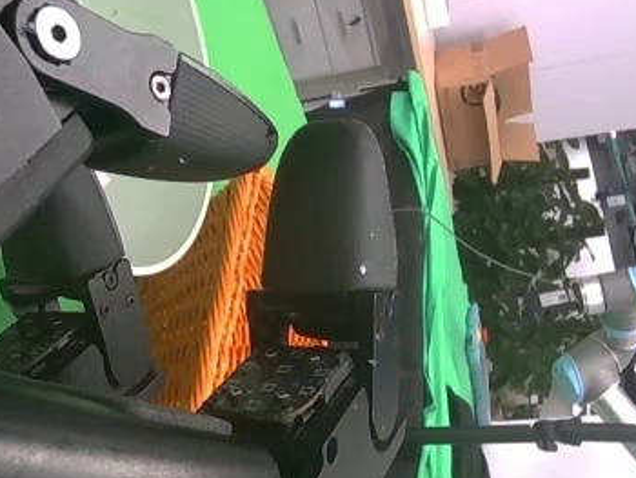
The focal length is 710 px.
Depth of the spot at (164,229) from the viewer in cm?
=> roughly 33 centimetres
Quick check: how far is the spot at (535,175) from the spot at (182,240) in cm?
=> roughly 410 centimetres
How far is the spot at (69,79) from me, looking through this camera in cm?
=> roughly 9 centimetres
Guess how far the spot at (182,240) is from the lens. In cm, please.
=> roughly 32 centimetres
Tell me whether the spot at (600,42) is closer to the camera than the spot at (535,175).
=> yep
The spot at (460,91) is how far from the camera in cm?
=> roughly 228 centimetres
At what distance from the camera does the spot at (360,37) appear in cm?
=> roughly 221 centimetres
